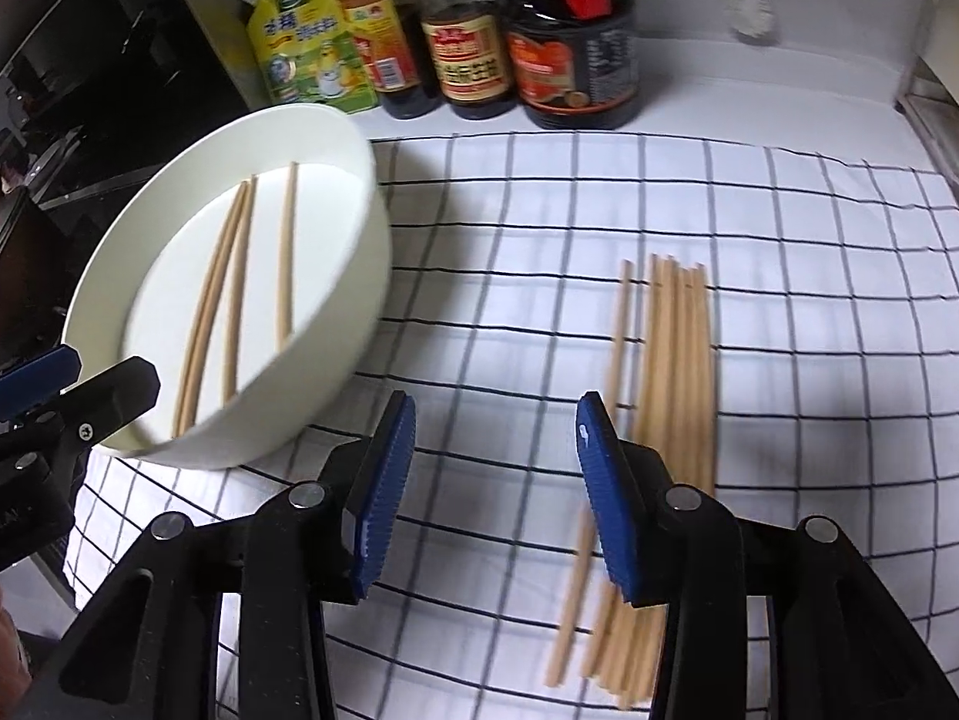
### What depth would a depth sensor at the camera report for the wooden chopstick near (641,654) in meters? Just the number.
0.164

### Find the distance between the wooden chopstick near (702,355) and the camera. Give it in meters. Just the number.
0.240

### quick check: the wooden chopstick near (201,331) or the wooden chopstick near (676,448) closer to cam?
wooden chopstick near (676,448)

